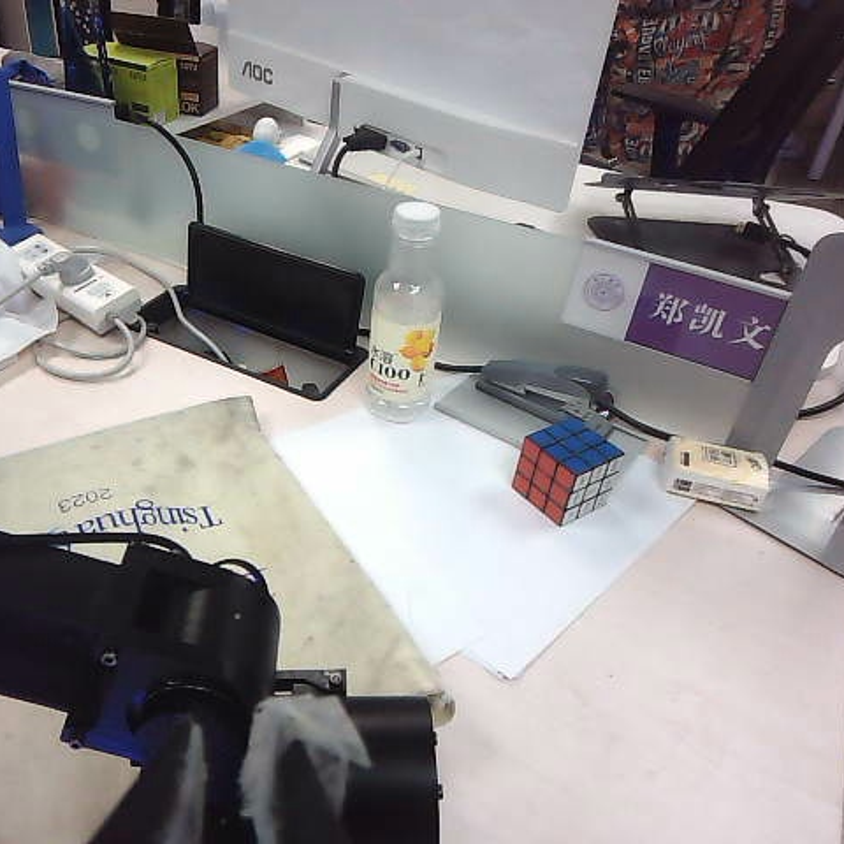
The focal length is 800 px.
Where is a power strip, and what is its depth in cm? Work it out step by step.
Pixel: (102, 298)
Edges: (58, 307), (88, 262)
Apparent size = √((88 - 58)² + (307 - 262)²) = 54 px
Real size ≈ 6.3 cm
Depth = focal length · real size / apparent size = 800 · 6.3 / 54 = 93.3 cm
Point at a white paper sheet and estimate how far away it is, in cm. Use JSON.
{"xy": [479, 572], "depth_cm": 62.4}
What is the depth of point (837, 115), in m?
3.367
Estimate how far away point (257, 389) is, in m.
0.811
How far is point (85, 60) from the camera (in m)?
1.123
